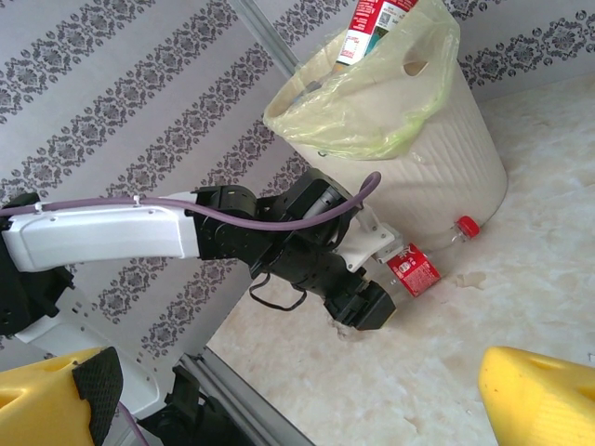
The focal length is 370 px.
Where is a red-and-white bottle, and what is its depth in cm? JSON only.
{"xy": [412, 271], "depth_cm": 48.0}
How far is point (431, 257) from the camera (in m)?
0.546
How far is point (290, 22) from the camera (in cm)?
87.2
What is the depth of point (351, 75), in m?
0.380
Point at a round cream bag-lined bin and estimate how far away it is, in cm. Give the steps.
Pixel: (447, 176)
Opposite edges: (306, 159), (476, 104)
Span in the image = √((476 - 306)² + (159 - 104)²) = 179 px
Physical span ≈ 23.5 cm
Distance = focal length × physical span / span in the image = 370 × 23.5 / 179 = 48.6 cm
